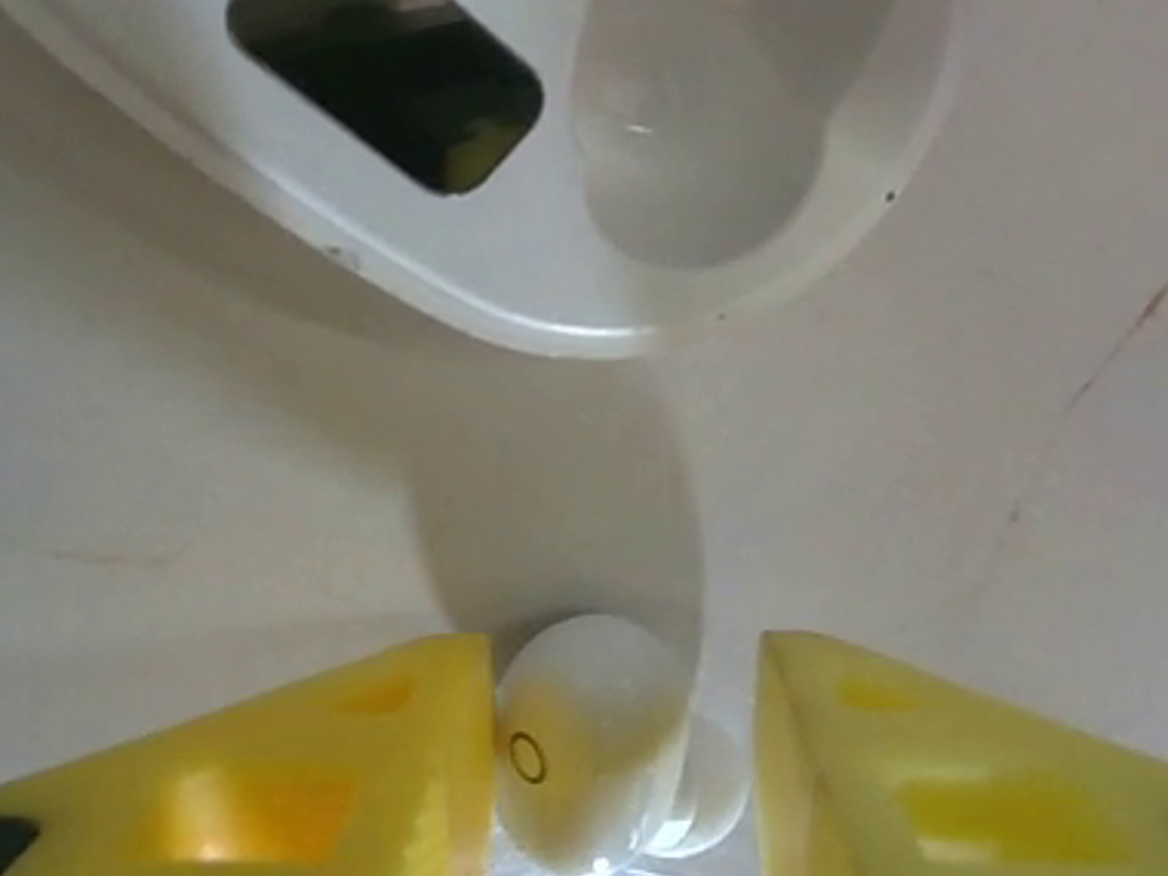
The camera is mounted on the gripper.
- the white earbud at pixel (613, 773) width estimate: 1.7 centimeters
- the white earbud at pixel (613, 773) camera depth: 9.0 centimeters
